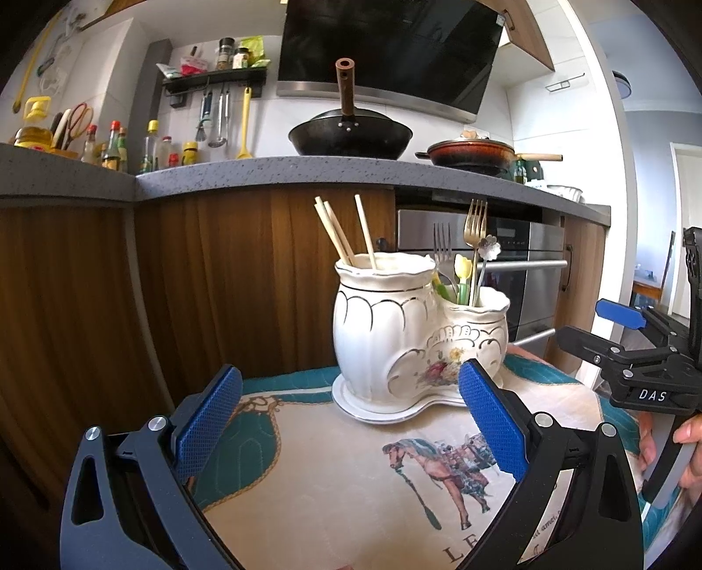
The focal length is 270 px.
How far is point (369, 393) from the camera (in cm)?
21.9
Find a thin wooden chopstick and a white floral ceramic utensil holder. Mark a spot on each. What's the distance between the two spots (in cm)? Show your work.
Thin wooden chopstick: at (332, 216), depth ≈ 21.8 cm
White floral ceramic utensil holder: at (403, 341), depth ≈ 19.6 cm
Difference across the image ≈ 11.3 cm
Depth difference = 21.8 − 19.6 = 2.2 cm
Total distance = √(difference across the image² + depth difference²) = √(11.3² + 2.2²) = 11.5 cm
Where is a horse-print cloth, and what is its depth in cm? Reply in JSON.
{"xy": [301, 486], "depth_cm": 16.3}
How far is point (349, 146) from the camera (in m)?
0.61
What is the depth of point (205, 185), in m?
0.34
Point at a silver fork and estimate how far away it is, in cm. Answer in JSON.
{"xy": [442, 246], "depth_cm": 50.5}
